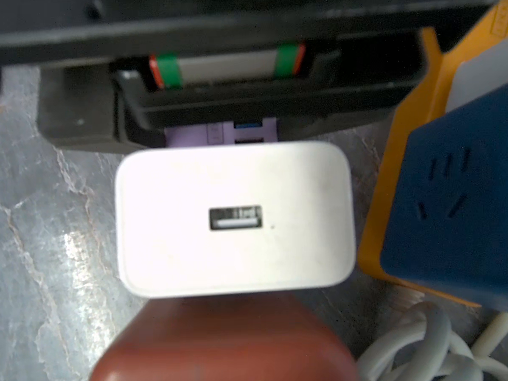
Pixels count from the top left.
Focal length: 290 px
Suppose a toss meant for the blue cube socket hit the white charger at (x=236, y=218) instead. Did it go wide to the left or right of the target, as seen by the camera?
left

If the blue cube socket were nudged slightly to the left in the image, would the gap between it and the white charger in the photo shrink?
yes

